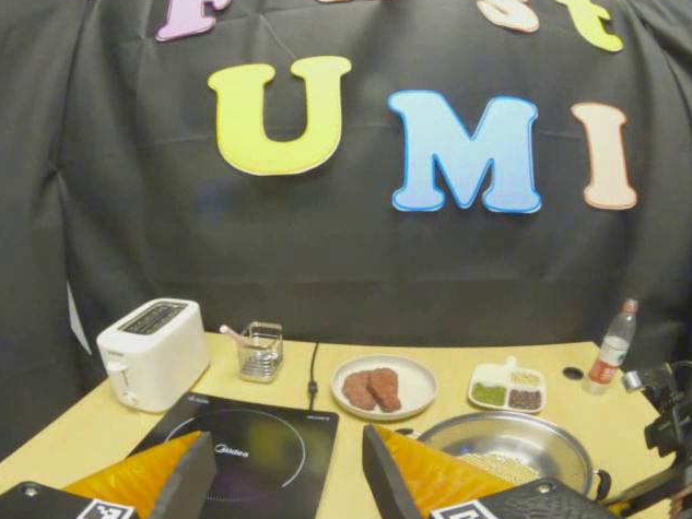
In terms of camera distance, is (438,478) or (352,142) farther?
(352,142)

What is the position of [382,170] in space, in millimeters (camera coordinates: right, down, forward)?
(88, -233, 790)

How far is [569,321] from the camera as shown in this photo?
0.85 meters

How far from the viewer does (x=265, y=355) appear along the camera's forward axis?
674mm

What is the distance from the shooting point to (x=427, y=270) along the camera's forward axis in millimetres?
849

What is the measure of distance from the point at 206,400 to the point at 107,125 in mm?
872

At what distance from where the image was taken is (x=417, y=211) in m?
0.81

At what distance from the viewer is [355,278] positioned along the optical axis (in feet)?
2.82

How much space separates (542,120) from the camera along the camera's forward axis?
2.424ft

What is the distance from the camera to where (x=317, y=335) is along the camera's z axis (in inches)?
35.48

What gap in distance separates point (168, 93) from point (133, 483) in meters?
0.97

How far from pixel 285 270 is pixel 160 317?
0.34 m

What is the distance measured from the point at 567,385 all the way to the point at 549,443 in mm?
286

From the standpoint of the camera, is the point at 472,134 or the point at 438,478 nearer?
the point at 438,478

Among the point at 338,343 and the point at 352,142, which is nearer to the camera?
the point at 352,142

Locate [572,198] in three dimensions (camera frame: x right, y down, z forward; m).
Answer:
(0.613, -0.183, 0.782)

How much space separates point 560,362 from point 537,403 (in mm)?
239

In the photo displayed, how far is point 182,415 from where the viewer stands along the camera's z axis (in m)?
0.47

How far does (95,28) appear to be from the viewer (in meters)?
0.67

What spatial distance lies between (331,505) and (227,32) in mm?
1154

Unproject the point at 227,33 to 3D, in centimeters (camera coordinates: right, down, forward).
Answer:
(-28.0, -68.4, 70.1)
